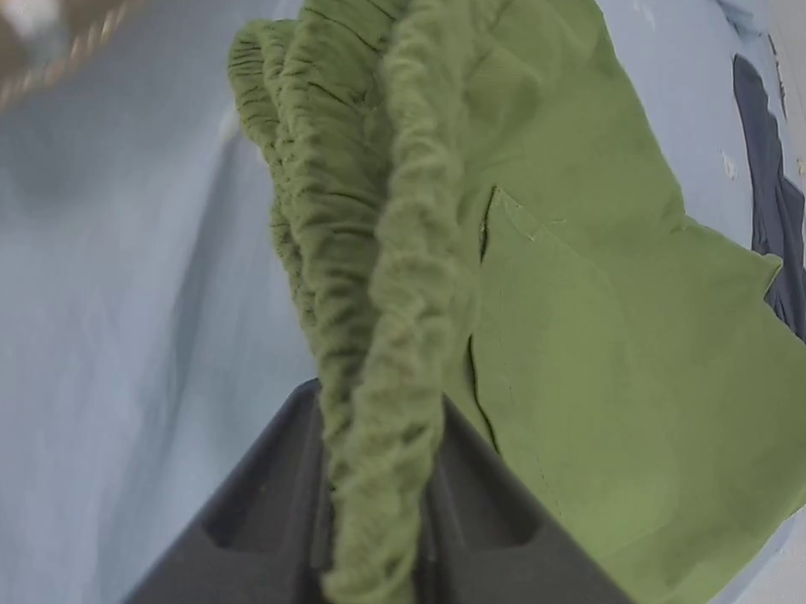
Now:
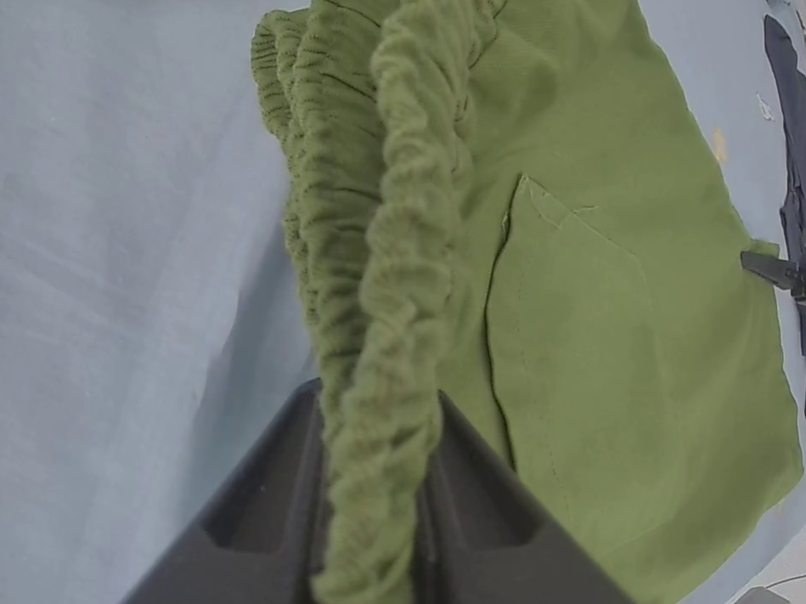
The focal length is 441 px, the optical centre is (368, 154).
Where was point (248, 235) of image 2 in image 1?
[93, 483]
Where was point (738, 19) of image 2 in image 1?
[707, 60]
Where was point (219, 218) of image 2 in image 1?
[63, 470]
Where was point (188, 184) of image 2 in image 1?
[29, 441]
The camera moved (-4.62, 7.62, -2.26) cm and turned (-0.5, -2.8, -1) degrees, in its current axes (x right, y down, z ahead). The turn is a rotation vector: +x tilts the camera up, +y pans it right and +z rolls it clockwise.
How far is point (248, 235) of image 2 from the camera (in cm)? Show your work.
In image 1: (93, 483)
Lens distortion: too large to triangulate
Depth by eye: about 13.2 cm
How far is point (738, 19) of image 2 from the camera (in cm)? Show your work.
In image 1: (707, 60)
Lens distortion: too large to triangulate
Depth by eye: about 47.9 cm
